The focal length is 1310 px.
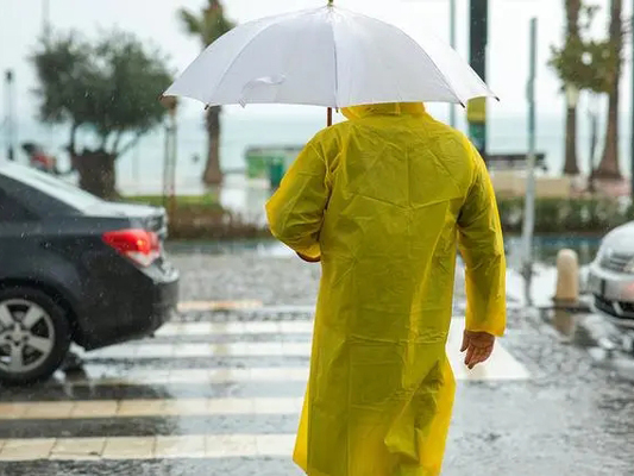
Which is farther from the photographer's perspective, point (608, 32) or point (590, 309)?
point (608, 32)

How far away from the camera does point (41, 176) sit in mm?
8792

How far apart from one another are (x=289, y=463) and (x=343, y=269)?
2.59m

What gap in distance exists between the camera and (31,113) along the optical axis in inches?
997

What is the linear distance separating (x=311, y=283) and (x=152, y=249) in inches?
176

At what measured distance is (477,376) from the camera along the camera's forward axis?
837 centimetres

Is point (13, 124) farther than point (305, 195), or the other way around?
point (13, 124)

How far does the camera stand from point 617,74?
24046 millimetres

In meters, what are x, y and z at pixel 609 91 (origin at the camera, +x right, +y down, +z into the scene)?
(5.23, -2.62, 23.28)

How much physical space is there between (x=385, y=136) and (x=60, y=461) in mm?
3186

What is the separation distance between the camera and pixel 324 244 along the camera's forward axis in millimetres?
4012

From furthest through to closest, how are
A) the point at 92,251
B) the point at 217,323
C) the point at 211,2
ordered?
the point at 211,2 → the point at 217,323 → the point at 92,251

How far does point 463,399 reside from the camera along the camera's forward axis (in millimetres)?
7714

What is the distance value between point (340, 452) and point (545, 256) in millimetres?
11527

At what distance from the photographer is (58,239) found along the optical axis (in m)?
8.09

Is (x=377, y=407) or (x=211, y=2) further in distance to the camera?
(x=211, y=2)

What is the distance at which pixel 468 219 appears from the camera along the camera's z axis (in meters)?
4.04

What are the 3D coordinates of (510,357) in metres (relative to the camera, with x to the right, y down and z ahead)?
(1.34, 0.83, 9.03)

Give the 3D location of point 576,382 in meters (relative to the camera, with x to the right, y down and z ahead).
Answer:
(1.64, 0.91, 8.22)

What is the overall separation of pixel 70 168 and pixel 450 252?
19.3 m

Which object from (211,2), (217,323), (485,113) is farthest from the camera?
(211,2)

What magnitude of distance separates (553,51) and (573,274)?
1341 centimetres

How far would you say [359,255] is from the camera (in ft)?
12.8
